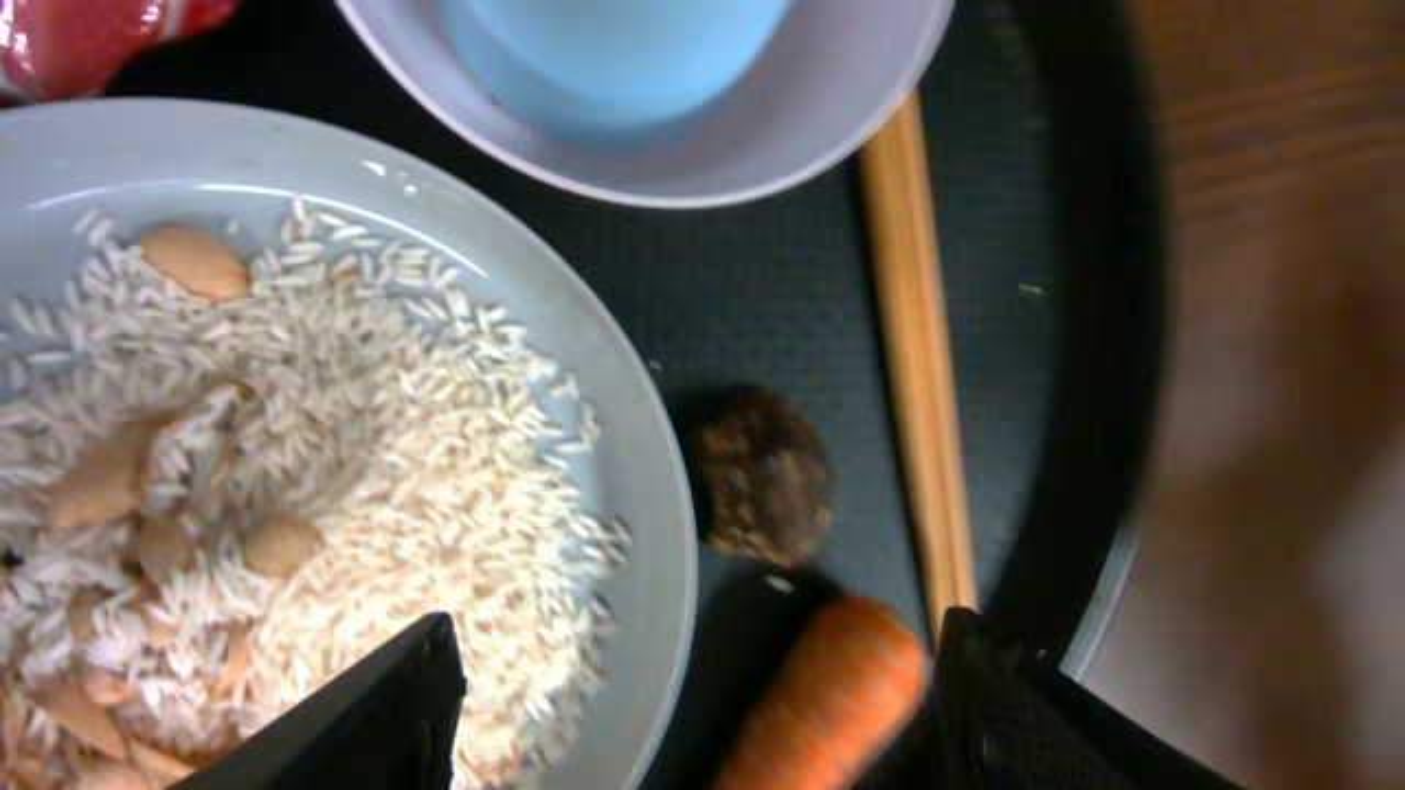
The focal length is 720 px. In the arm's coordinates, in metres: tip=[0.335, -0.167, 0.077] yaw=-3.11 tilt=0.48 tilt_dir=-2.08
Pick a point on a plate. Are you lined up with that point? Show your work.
Plate: pixel (154, 161)
Where the gripper would land: (613, 521)
Error right in the picture ≈ -0.089 m
Error up in the picture ≈ 0.075 m
Picture right, in the arm's axes = (cos(yaw), sin(yaw)) = (cos(-3.11), sin(-3.11)) = (-1.000, -0.032)
Picture up, in the arm's axes = (-sin(yaw), cos(yaw)) = (0.032, -1.000)
Move = error right · picture right + error up · picture up = -0.089 · (-1.000, -0.032) + 0.075 · (0.032, -1.000) = (0.091, -0.072) m
Goal = tip + move = (0.335, -0.167) + (0.091, -0.072) = (0.426, -0.239) m
Distance to move = √(0.091² + (-0.072)²) = 0.116 m
Lined up (within 0.02 m)? 0.116 ≥ 0.02, so no
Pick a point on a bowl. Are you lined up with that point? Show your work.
Bowl: pixel (826, 84)
Where the gripper would land: (613, 521)
Error right in the picture ≈ 0.036 m
Error up in the picture ≈ 0.094 m
Picture right, in the arm's axes = (cos(yaw), sin(yaw)) = (cos(-3.11), sin(-3.11)) = (-1.000, -0.032)
Picture up, in the arm's axes = (-sin(yaw), cos(yaw)) = (0.032, -1.000)
Move = error right · picture right + error up · picture up = 0.036 · (-1.000, -0.032) + 0.094 · (0.032, -1.000) = (-0.033, -0.095) m
Goal = tip + move = (0.335, -0.167) + (-0.033, -0.095) = (0.302, -0.262) m
Distance to move = √((-0.033)² + (-0.095)²) = 0.101 m
Lined up (within 0.02 m)? 0.101 ≥ 0.02, so no
